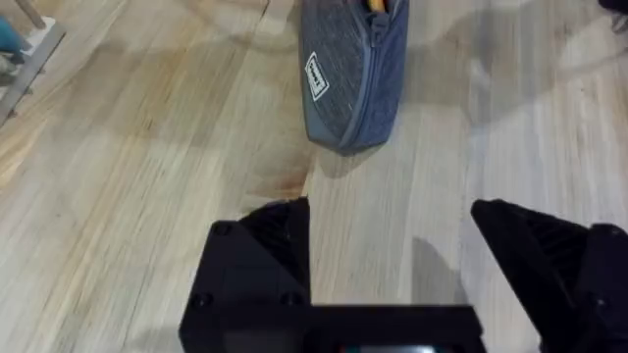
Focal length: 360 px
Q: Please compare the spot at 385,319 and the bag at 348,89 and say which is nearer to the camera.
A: the spot at 385,319
